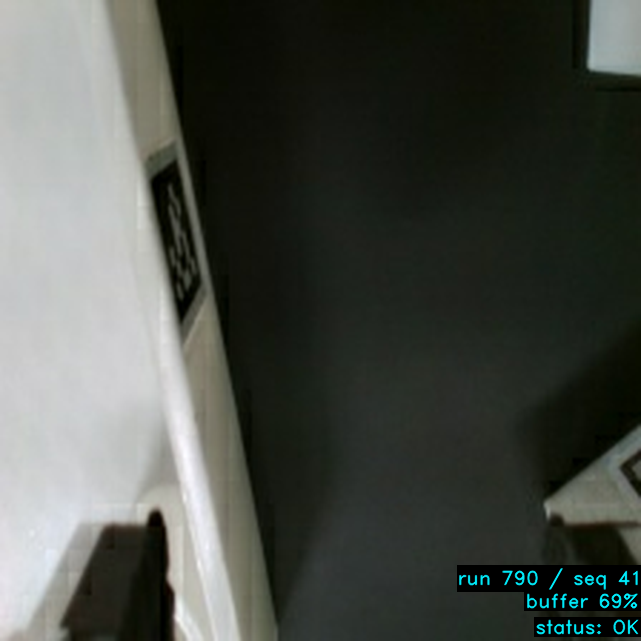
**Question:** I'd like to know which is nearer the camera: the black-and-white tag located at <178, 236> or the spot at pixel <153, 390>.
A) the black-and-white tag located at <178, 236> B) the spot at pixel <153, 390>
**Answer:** A

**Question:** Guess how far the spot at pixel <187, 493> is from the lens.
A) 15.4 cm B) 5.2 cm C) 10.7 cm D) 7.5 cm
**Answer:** C

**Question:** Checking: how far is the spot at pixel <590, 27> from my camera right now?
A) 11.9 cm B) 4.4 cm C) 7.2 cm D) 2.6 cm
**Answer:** A

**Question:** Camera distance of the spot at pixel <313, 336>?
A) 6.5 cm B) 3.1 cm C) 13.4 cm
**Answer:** C

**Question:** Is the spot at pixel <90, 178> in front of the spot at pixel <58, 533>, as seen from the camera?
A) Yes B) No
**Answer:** A

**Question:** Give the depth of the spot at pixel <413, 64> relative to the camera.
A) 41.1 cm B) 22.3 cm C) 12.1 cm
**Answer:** C

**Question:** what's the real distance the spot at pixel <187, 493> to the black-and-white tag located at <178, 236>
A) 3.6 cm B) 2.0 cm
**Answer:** A

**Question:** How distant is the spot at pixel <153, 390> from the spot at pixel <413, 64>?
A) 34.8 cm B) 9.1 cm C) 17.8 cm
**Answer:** B

